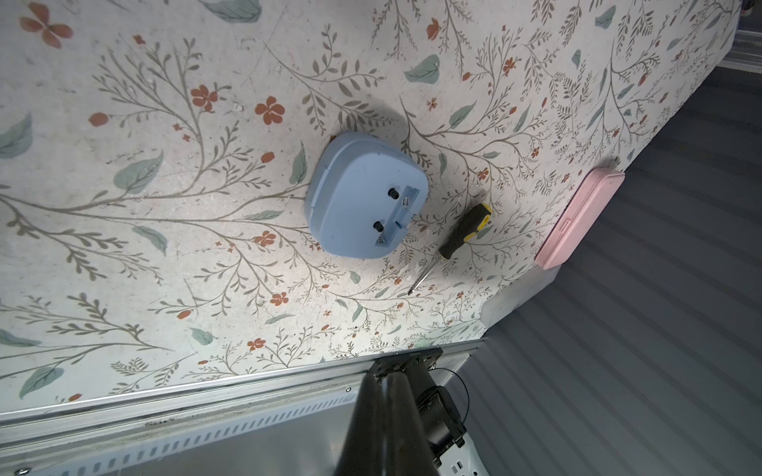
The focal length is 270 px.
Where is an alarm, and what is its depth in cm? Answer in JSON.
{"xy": [362, 202], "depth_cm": 20.0}
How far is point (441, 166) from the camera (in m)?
0.274
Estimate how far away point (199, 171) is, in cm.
17.0
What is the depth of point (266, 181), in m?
0.195
